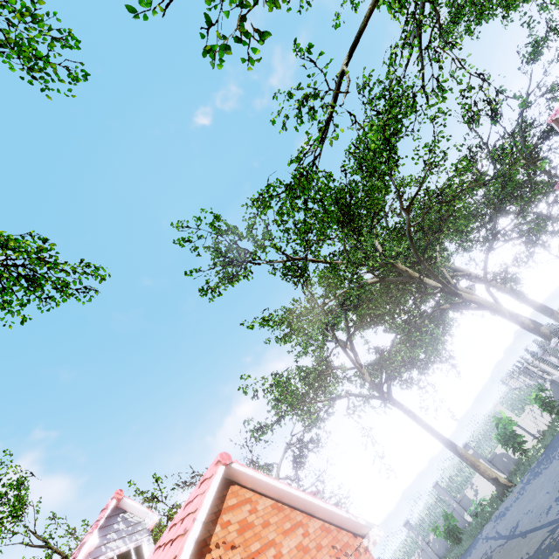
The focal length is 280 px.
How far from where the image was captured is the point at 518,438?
1599 cm

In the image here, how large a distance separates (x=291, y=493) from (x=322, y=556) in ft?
3.74

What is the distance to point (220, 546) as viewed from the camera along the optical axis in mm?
4508

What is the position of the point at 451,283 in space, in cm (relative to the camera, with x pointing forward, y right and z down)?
(2105, 1292, 30)

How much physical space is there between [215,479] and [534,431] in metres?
20.7

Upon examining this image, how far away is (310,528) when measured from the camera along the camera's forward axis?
19.4ft

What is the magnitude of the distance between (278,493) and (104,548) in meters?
6.93

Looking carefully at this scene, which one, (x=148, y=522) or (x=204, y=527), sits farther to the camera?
(x=148, y=522)

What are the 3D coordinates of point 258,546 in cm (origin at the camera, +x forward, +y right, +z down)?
(488, -37, 466)

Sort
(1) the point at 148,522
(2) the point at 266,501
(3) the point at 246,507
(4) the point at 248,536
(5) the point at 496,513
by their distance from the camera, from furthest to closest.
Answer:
(5) the point at 496,513, (1) the point at 148,522, (2) the point at 266,501, (3) the point at 246,507, (4) the point at 248,536

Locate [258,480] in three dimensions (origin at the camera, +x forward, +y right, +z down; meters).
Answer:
(5.89, -0.45, 4.24)

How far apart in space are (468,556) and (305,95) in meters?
21.8

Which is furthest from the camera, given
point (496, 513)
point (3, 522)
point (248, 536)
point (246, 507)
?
point (3, 522)

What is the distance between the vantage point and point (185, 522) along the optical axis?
4.35 meters

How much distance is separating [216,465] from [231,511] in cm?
80

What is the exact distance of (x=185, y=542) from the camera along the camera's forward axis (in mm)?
3979

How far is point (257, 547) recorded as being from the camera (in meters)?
4.86

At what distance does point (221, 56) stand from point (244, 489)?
7693 millimetres

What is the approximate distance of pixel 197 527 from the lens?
14.0 ft

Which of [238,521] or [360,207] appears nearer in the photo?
[238,521]

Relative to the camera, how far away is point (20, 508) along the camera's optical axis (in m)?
17.0

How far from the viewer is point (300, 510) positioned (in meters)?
6.18

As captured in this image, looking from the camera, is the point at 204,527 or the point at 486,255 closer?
the point at 204,527
